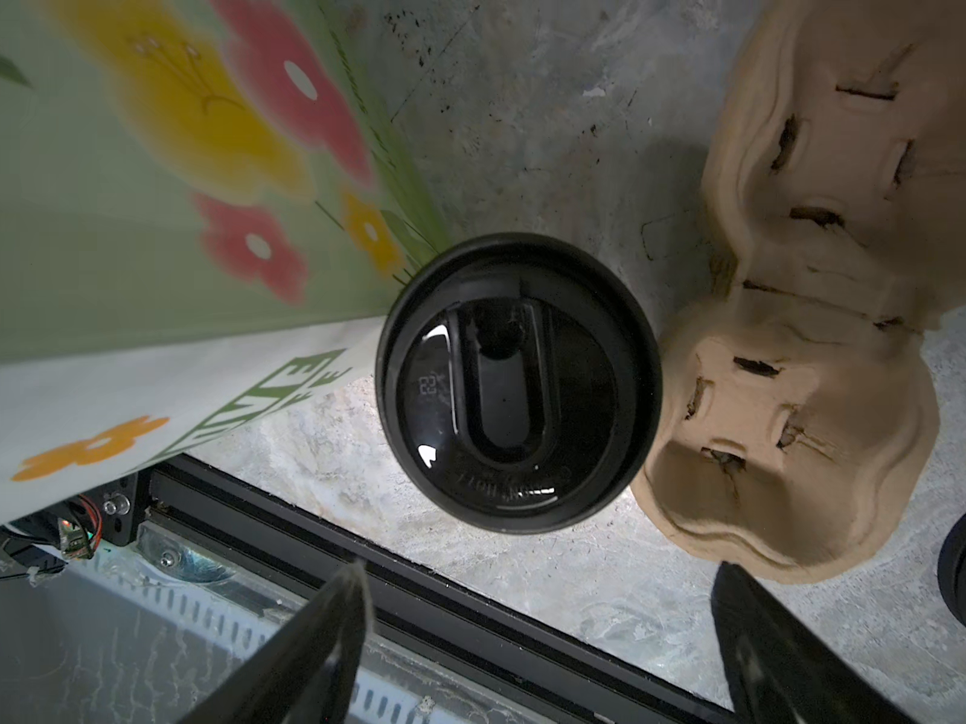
If the photo is flipped horizontally, on which side of the takeout coffee at (517, 382) would the brown pulp cup carrier at (822, 314) appear: right or left? Answer: left
Does the brown pulp cup carrier at (822, 314) fall inside the right half of the frame? Answer: yes
